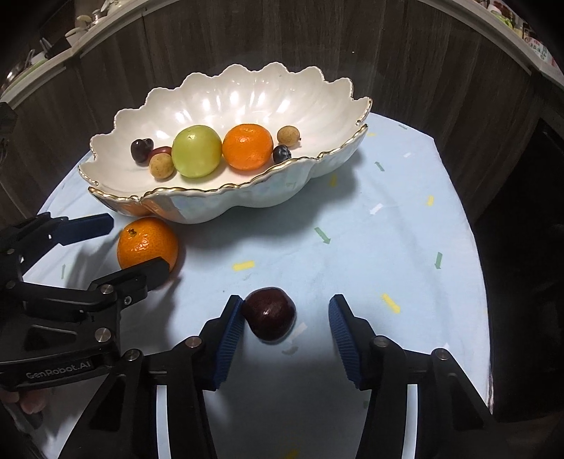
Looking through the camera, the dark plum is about 10.6 cm away.
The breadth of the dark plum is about 2.7 cm.
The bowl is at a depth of 12.2 cm.
